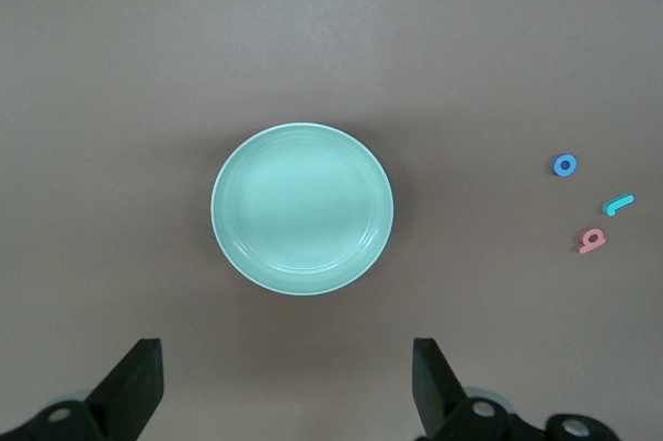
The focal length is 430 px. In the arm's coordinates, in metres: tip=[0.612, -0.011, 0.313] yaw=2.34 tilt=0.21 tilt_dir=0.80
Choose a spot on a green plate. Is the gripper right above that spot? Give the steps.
Green plate: at (301, 207)
Spot straight below the gripper: (303, 160)
Error right in the image: about -0.003 m
Error up in the image: about -0.054 m
Image right, in the arm's axes = (cos(yaw), sin(yaw)) = (cos(2.34), sin(2.34)) = (-0.696, 0.718)
Image up, in the arm's axes = (-sin(yaw), cos(yaw)) = (-0.718, -0.696)
Move = error right * image right + error up * image up = -0.003 * (-0.696, 0.718) + (-0.054) * (-0.718, -0.696) = (0.041, 0.035) m
New position = tip + move = (0.612, -0.011) + (0.041, 0.035) = (0.653, 0.024) m
Distance to move = sqrt(0.041^2 + 0.035^2) = 0.054 m
Lined up (within 0.02 m)? 0.054 >= 0.02, so no
